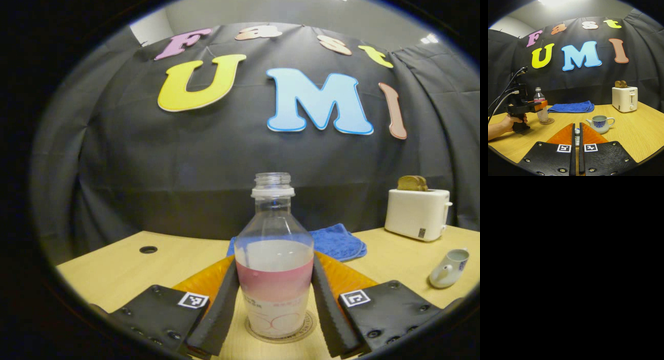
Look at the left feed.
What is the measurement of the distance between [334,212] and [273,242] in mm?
453

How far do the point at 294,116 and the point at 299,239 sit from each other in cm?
47.0

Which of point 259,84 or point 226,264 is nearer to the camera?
point 226,264

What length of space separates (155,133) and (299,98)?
526mm

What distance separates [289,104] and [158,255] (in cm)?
65.6

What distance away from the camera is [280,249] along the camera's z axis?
0.318ft

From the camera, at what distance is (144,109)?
1.783 feet

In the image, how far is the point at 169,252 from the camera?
41.7 centimetres

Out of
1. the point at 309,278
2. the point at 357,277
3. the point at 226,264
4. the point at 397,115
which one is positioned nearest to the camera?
the point at 357,277

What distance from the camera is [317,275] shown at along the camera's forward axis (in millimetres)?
92

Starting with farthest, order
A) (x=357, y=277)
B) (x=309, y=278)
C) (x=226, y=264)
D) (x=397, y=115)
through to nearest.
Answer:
(x=397, y=115), (x=226, y=264), (x=309, y=278), (x=357, y=277)

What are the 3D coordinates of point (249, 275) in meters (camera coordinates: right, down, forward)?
(0.004, 0.080, 0.101)

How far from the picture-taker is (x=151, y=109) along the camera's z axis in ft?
1.770

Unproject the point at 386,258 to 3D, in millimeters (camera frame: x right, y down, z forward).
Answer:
(350, 229, 236)

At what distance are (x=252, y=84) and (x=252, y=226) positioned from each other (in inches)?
22.33

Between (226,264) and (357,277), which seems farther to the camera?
(226,264)

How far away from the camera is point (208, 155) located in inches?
19.80

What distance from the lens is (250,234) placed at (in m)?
0.112

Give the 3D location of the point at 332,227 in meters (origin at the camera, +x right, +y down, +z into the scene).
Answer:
(0.290, 0.176, 0.441)

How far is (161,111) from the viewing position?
0.533m

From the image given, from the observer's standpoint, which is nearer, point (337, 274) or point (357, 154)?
point (337, 274)

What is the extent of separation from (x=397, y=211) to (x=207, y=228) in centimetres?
65.1

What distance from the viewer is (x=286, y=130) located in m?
0.464
